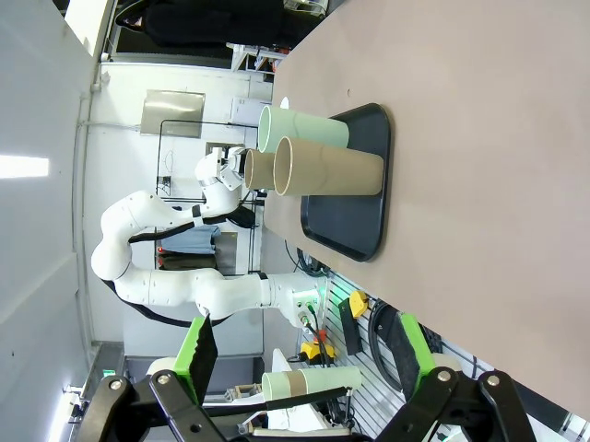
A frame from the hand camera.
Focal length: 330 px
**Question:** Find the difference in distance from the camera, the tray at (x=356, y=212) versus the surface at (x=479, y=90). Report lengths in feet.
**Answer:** 0.9 feet

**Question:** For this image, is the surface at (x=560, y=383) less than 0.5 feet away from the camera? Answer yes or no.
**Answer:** No

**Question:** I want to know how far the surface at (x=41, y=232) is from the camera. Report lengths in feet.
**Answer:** 8.7 feet

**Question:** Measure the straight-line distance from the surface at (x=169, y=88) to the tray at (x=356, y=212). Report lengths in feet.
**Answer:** 13.2 feet

